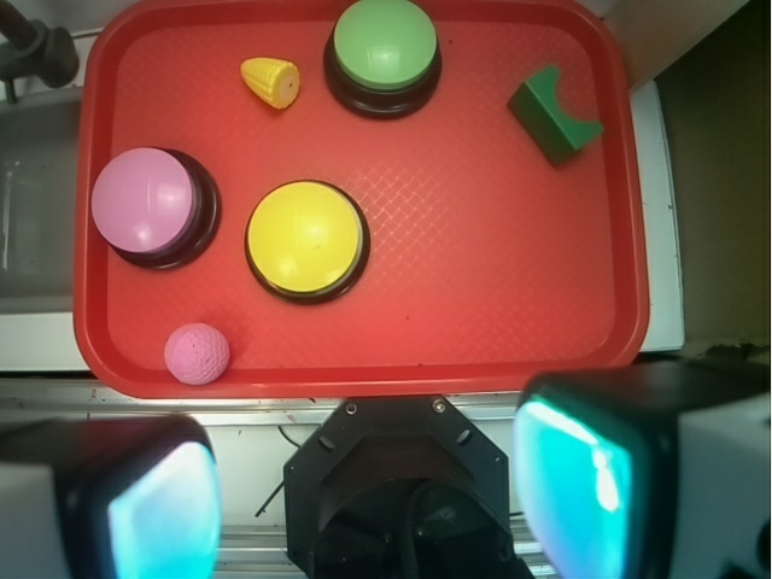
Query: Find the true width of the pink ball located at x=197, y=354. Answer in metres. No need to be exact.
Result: 0.04 metres.
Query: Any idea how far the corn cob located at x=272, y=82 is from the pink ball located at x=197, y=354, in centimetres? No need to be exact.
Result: 19 centimetres.
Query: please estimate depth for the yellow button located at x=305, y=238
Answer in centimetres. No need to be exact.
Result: 25 centimetres.
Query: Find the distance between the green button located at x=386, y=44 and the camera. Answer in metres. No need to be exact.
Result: 0.26 metres.
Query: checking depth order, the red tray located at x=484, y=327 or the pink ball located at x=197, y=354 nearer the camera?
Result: The pink ball.
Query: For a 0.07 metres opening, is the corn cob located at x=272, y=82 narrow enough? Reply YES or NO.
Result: YES.
